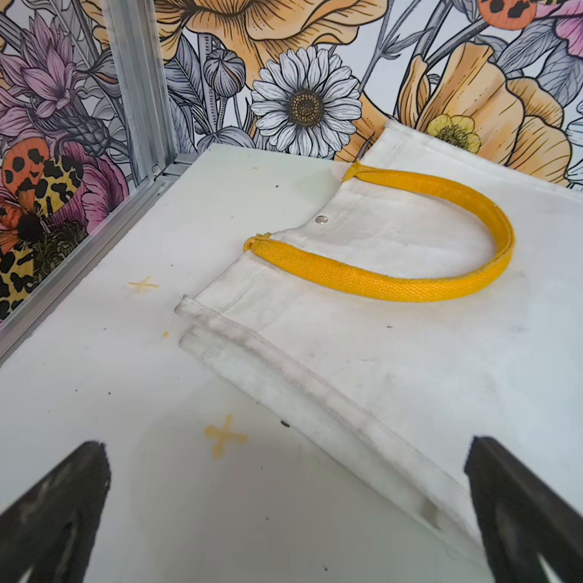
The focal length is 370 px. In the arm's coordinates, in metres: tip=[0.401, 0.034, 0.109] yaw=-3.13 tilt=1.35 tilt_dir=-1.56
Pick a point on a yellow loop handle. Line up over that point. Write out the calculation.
Yellow loop handle: pixel (405, 282)
Going straight down, the gripper lands at: (286, 573)
Error right in the picture ≈ 0.070 m
Error up in the picture ≈ 0.124 m
Picture right, in the arm's axes = (cos(yaw), sin(yaw)) = (cos(-3.13), sin(-3.13)) = (-1.000, -0.012)
Picture up, in the arm's axes = (-sin(yaw), cos(yaw)) = (0.012, -1.000)
Move = error right * picture right + error up * picture up = 0.070 * (-1.000, -0.012) + 0.124 * (0.012, -1.000) = (-0.069, -0.125) m
Target = tip + move = (0.401, 0.034) + (-0.069, -0.125) = (0.332, -0.091) m
Distance to move = sqrt((-0.069)^2 + (-0.125)^2) = 0.143 m
Lined up already (within 0.02 m)? 0.143 >= 0.02, so no
